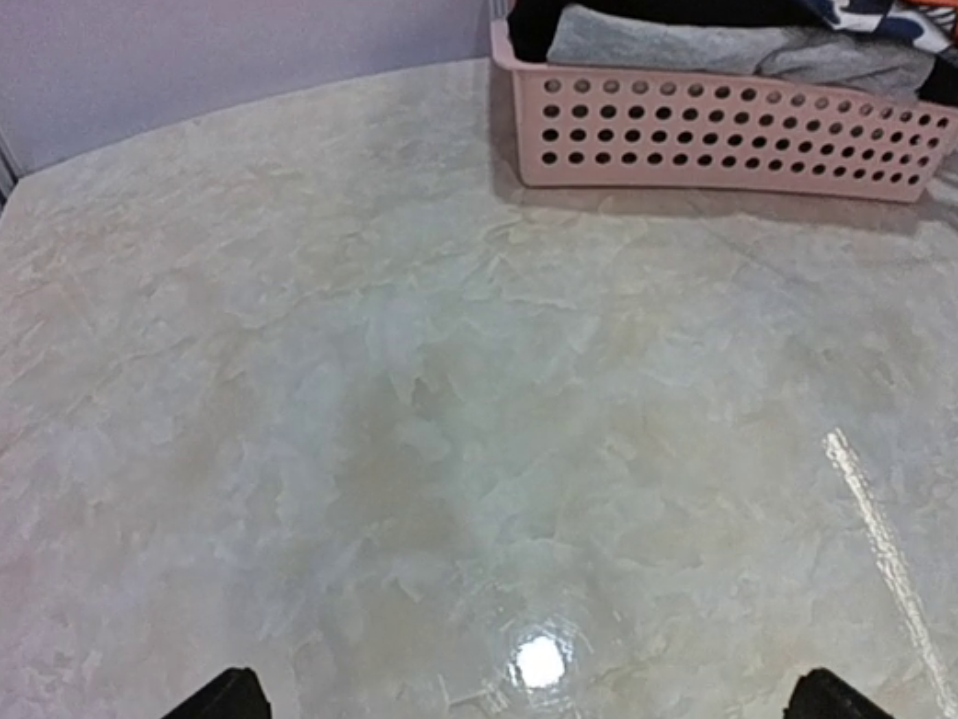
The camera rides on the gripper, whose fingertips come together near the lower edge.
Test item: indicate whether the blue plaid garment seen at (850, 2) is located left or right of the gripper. Right
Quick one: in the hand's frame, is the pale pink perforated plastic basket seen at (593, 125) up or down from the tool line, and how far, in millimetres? Up by 85mm
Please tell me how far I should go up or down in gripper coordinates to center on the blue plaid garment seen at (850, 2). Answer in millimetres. Up by 162mm
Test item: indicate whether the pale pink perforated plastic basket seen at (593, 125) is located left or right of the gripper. Right
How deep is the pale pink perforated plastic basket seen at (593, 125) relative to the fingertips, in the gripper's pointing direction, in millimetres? 277mm
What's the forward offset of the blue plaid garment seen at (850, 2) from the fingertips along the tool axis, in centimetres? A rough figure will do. 24cm
